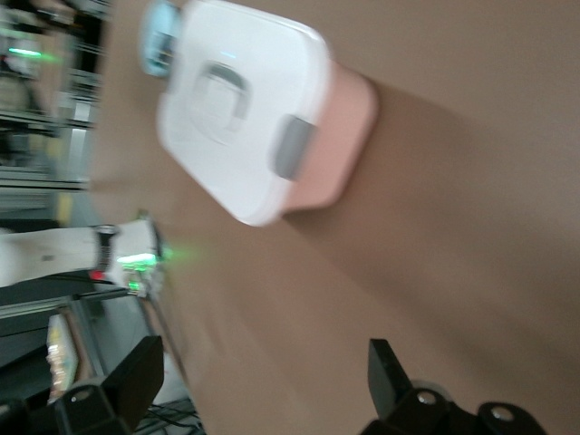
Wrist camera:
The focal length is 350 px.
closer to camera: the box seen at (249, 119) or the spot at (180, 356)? the box seen at (249, 119)
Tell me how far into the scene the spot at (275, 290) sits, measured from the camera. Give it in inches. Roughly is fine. approximately 25 in
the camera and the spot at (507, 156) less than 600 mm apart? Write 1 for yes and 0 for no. 1
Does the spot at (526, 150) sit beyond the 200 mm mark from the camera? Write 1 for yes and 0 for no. 1
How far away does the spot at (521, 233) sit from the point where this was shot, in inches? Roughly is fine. approximately 14 in
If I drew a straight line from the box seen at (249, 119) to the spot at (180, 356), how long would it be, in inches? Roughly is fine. approximately 27 in
